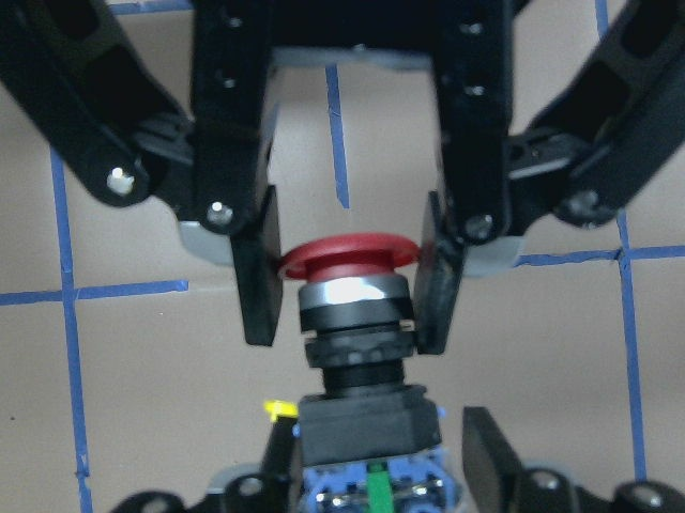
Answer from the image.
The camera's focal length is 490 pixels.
> Range to point (x=272, y=226)?
Roughly 4.7 inches
> From the button at (x=352, y=257), how far is point (x=72, y=166)?
Roughly 2.5 inches
> How far does the button at (x=352, y=257) lie from the point of view of this shot?
Roughly 4.9 inches
> Which is the more distant of point (x=126, y=457) and point (x=72, y=166)?
Point (x=126, y=457)
> At what distance from the camera does point (x=456, y=32) appear?
Roughly 2.8 inches
> How far are point (x=272, y=226) and point (x=126, y=457) from each other?
Roughly 15.4 inches
> Please tell me whether point (x=341, y=270) or point (x=554, y=248) is farther from the camera.
Point (x=554, y=248)
> If I'm looking through this camera, how far away is point (x=138, y=463)?
Roughly 16.6 inches
